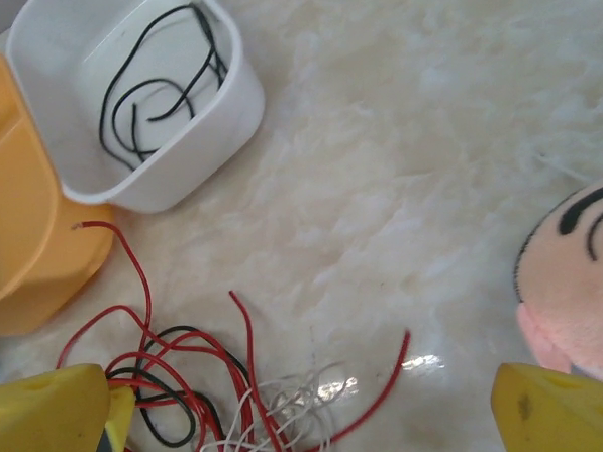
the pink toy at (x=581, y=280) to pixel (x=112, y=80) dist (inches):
15.5
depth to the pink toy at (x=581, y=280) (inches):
5.4
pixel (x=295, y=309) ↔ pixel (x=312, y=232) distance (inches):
2.0
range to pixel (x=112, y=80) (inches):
14.7
